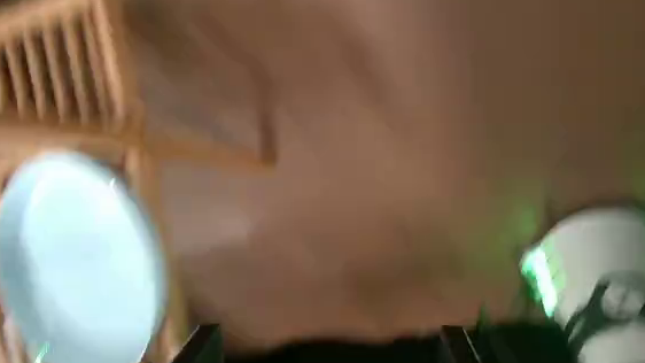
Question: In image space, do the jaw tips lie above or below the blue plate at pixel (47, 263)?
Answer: Below

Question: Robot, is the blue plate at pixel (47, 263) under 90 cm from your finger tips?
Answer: Yes

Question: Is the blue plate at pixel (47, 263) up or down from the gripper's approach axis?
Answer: Down

